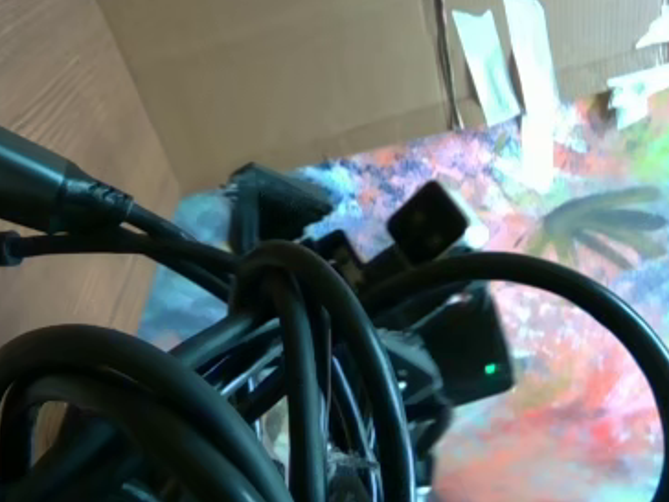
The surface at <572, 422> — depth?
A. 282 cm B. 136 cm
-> B
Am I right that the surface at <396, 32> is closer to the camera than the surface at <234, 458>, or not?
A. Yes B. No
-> B
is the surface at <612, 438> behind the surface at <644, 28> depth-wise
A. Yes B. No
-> A
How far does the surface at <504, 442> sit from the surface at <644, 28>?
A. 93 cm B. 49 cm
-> A
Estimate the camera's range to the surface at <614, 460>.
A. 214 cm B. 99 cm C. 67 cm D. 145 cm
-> D
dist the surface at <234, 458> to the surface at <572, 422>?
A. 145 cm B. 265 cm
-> A
